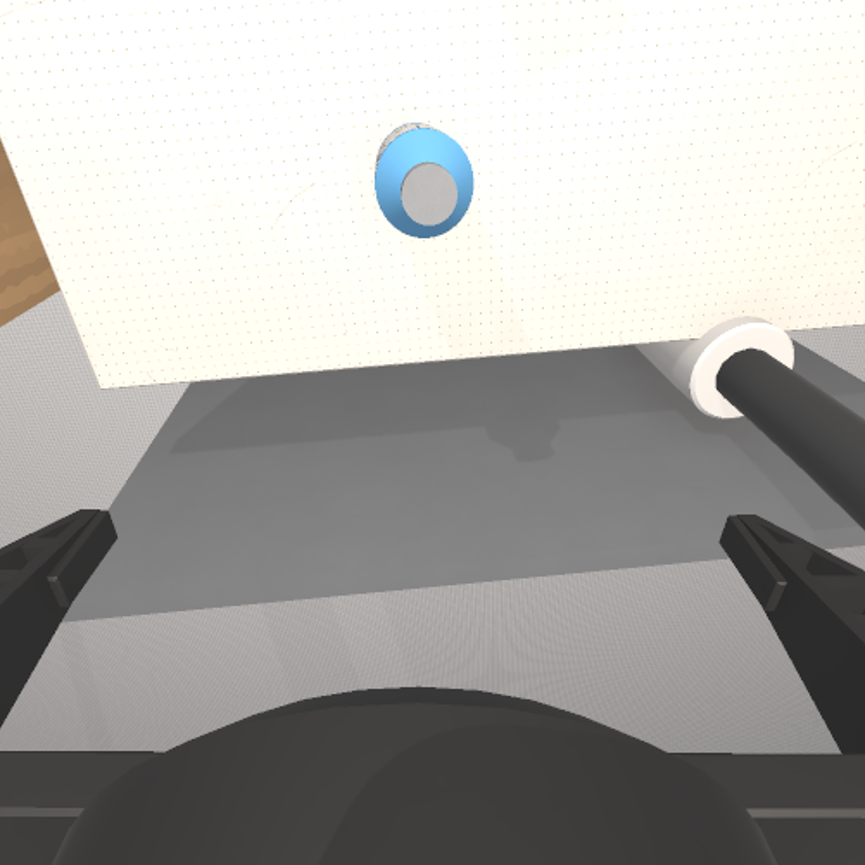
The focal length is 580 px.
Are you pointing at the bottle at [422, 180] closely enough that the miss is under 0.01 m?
No.
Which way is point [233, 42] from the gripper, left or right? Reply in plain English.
Relative to the gripper, point [233, 42] is on the left.
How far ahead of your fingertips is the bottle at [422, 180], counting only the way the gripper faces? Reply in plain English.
Only counting the approach direction, the bottle at [422, 180] is forward of the fingertip plane by 26.3 cm.
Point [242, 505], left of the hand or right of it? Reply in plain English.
With respect to the fingers, point [242, 505] is located on the left.
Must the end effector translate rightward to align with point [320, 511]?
No.
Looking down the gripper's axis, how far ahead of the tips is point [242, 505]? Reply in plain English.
The remaining forward travel before the fingers are even with point [242, 505] is 33.0 cm.
